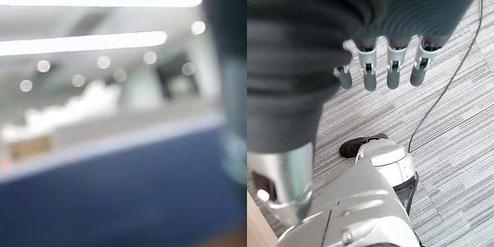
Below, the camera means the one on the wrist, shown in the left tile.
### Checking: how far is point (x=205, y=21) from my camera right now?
around 0.101 m

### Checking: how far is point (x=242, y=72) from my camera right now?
around 0.108 m

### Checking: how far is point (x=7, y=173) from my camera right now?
around 0.117 m

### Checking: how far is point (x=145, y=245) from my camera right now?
around 0.129 m

